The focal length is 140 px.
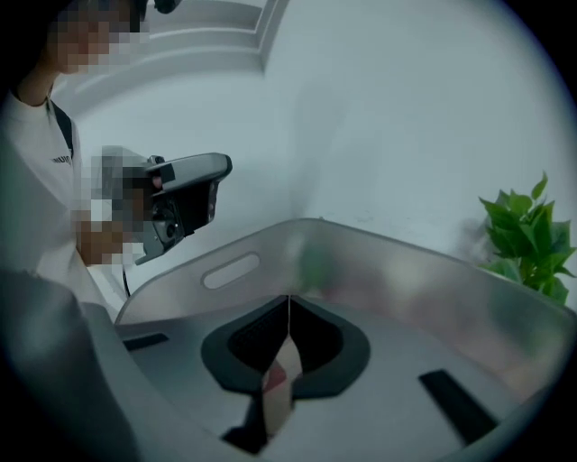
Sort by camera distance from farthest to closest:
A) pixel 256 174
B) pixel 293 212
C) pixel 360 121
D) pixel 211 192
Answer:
pixel 293 212
pixel 256 174
pixel 360 121
pixel 211 192

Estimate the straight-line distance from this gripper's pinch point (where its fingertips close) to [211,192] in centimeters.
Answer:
15.0

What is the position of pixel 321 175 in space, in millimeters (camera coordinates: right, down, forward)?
(113, -191, 455)

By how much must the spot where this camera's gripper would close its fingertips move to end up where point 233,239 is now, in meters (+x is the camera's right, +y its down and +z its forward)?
(-0.237, -0.009, 0.467)

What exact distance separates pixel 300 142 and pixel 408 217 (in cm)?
43.7

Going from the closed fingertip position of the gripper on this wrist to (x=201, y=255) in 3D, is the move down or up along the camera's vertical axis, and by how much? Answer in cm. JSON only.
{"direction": "down", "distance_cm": 5.6}

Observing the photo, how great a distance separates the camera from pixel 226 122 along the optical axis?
43.9 centimetres

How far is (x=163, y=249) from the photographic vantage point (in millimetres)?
136

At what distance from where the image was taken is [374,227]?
35.6 centimetres

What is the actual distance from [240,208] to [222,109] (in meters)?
0.429

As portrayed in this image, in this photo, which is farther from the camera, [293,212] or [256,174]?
[293,212]

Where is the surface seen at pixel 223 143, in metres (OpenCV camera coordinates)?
(-0.264, -0.342, 0.459)

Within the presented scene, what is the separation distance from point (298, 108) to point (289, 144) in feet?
0.505

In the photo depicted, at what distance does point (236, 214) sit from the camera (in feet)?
1.838

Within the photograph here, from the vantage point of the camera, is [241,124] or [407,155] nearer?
[407,155]

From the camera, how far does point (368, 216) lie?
14.25 inches

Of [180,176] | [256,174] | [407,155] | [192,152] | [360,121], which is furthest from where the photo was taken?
[256,174]

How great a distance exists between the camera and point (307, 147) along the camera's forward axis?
448 mm

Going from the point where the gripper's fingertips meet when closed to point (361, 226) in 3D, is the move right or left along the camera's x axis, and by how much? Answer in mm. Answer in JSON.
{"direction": "right", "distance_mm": 229}

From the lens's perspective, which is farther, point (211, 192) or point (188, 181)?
point (211, 192)

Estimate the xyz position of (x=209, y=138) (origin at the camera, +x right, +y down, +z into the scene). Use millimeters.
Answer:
(-311, -355, 427)

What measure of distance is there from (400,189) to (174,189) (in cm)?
40.8

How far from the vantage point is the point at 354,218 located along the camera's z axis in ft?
1.333

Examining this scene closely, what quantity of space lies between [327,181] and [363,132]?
19.7 cm

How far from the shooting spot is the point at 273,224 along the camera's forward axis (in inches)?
26.04

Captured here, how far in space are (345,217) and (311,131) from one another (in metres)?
0.315

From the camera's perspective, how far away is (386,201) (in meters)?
0.301
